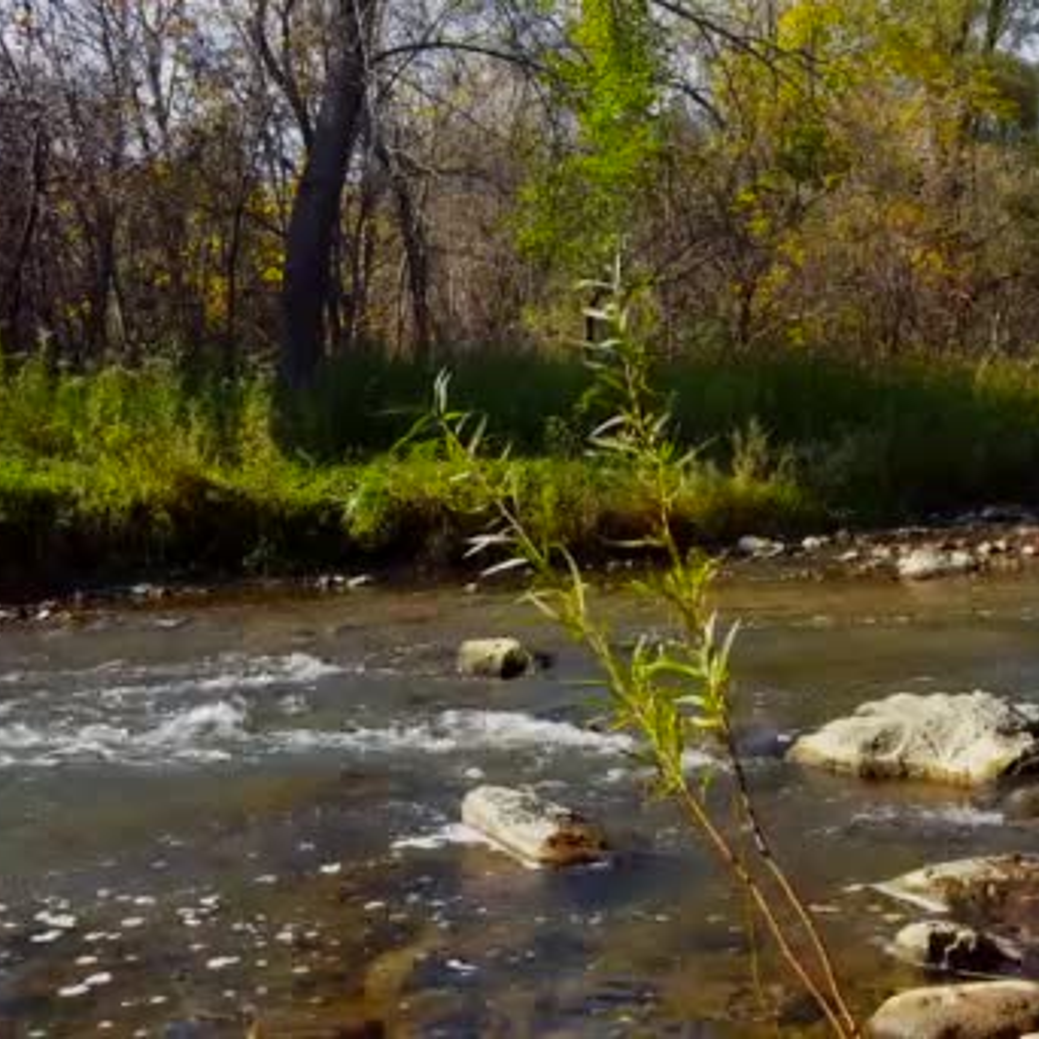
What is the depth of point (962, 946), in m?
4.598
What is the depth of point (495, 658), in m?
8.539
